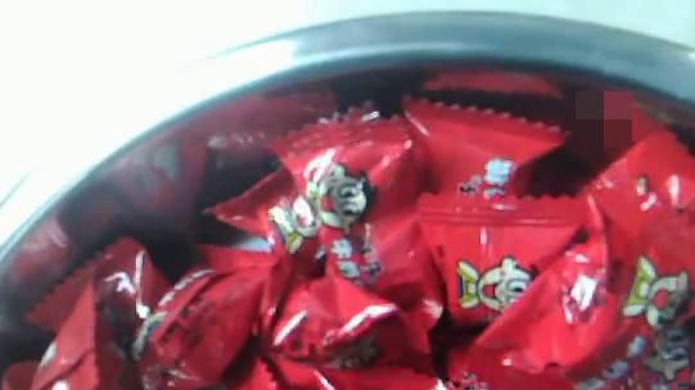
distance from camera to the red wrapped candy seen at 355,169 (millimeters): 119
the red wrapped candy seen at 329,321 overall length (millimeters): 29
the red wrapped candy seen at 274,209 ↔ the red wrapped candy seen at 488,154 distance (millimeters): 44
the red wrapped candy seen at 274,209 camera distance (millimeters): 128
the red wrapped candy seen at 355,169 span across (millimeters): 23
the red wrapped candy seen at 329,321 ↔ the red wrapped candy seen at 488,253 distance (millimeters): 33
